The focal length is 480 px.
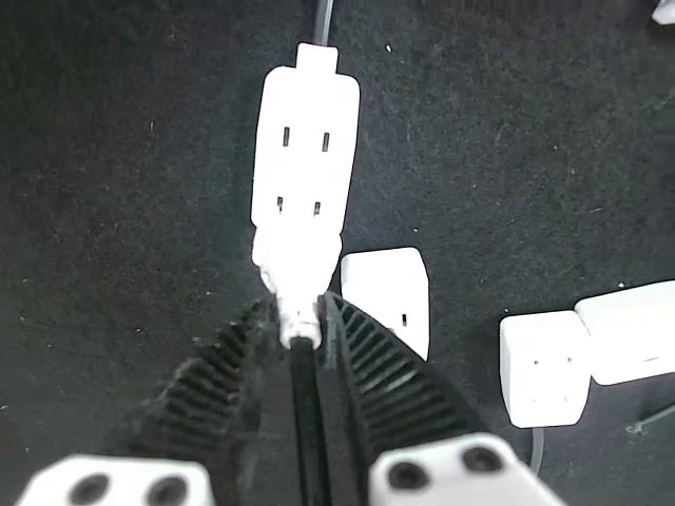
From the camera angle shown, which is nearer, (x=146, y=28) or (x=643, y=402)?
(x=146, y=28)

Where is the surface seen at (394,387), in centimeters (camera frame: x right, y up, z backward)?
(1.2, -2.7, -9.3)

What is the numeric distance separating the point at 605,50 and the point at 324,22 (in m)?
0.087

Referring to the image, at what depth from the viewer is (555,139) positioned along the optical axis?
0.530 ft

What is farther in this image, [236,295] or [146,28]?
[236,295]

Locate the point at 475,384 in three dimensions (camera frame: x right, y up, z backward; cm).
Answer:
(6.4, -6.1, -21.3)

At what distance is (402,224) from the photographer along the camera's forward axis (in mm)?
177

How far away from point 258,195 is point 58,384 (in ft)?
0.472

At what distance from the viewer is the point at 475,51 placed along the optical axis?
149 millimetres

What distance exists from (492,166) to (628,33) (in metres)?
0.055

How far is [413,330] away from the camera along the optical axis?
174 mm

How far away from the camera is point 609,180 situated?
0.552ft

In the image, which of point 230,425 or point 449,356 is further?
point 449,356

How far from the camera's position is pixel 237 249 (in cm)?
18.3

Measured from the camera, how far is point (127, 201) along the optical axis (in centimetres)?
17.5

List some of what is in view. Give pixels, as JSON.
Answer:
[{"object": "white plug", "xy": [299, 328]}]

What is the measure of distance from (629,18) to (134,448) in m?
0.172

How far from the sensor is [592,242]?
18.0cm
